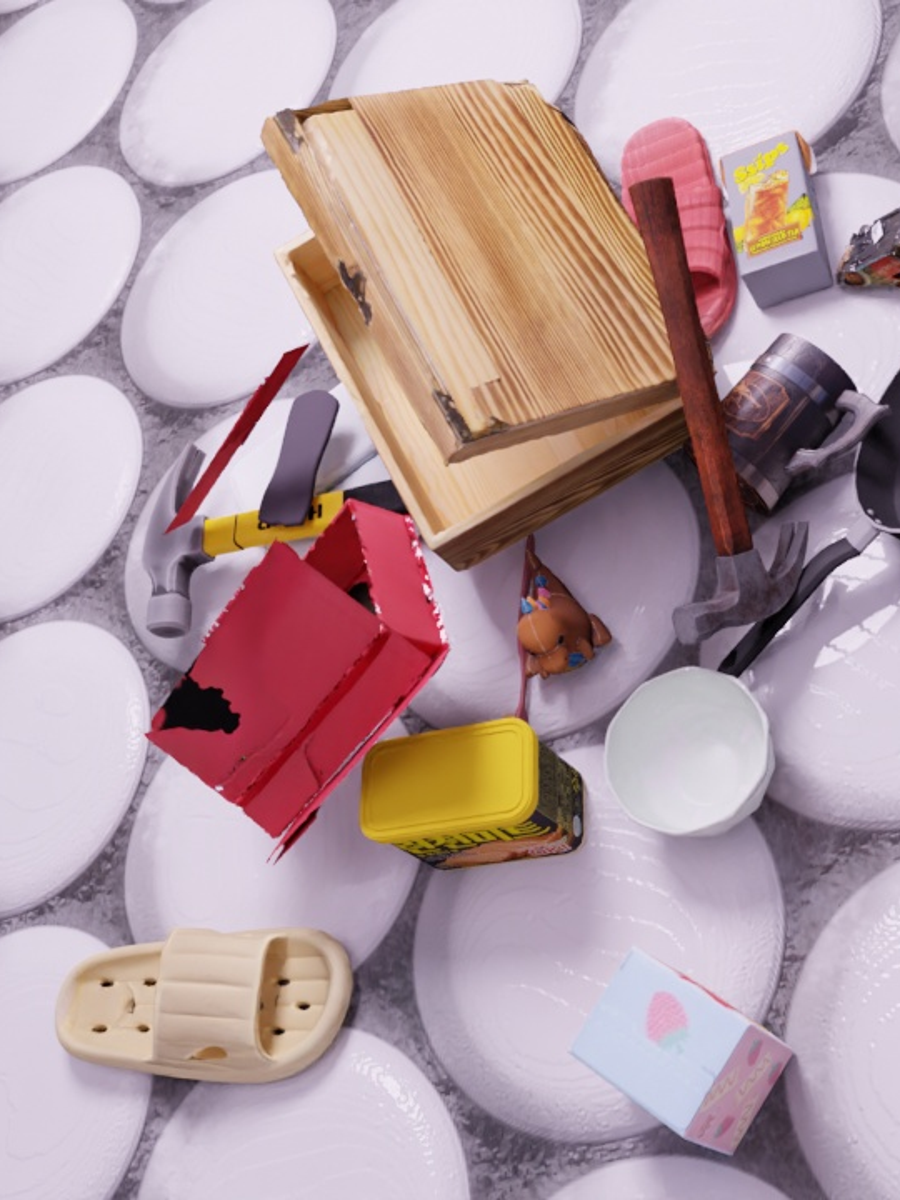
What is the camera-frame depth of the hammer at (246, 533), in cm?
126.1
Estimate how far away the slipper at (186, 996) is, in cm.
112.3
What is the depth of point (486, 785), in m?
1.033
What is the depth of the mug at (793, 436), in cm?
109.4
